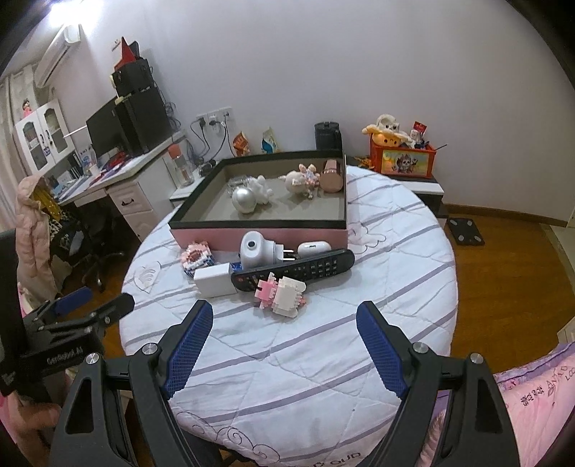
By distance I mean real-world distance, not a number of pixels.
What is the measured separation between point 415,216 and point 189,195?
1.338 ft

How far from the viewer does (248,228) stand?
0.985 feet

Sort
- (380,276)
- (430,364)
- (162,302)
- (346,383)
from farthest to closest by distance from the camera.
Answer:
(162,302) → (380,276) → (346,383) → (430,364)

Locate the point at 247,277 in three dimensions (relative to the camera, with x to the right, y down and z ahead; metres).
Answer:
(-0.043, 0.037, 0.258)

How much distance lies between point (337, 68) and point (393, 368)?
4.142 feet

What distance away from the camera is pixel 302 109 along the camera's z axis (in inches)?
41.57

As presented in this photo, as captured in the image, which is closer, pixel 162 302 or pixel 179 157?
pixel 162 302

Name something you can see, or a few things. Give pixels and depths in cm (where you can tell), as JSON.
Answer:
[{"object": "white charger block", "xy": [214, 280], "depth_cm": 27.0}, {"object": "black remote", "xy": [295, 269], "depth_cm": 25.7}, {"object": "round desk", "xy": [359, 345]}, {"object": "rounded white plug", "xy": [255, 248], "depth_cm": 26.2}, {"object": "white earbud case", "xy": [314, 248], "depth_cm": 26.6}]

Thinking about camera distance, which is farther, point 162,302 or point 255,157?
point 255,157

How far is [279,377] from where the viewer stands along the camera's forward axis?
197mm

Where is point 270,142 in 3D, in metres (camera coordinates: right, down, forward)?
(-0.069, -0.566, 1.120)

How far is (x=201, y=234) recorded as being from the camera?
1.086 feet

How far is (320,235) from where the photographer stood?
0.282 metres

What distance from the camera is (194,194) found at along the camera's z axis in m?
0.401

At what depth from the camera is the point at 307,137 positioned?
117.3cm

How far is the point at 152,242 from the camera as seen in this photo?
397 mm

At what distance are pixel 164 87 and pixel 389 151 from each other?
140.0 centimetres

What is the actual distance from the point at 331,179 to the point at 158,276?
347 mm
